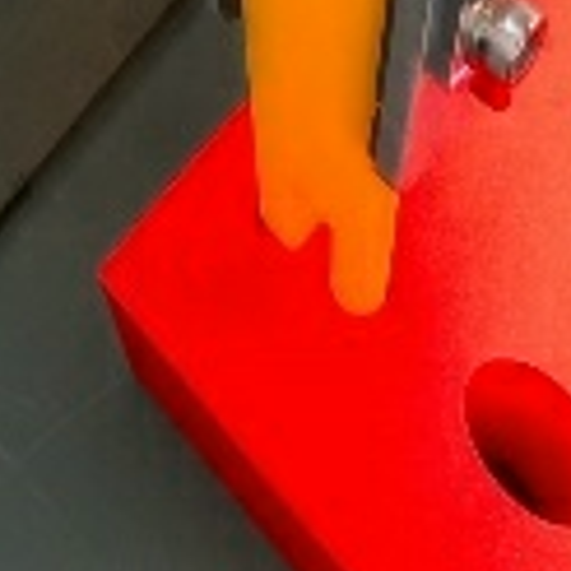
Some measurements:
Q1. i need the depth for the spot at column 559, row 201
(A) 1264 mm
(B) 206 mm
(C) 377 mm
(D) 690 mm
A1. (B)

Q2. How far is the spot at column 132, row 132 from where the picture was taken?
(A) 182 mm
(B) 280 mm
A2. (B)

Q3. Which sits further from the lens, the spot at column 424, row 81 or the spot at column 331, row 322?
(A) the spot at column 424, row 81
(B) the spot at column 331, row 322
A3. (B)

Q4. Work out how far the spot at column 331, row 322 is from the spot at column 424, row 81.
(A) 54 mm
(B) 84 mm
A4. (B)

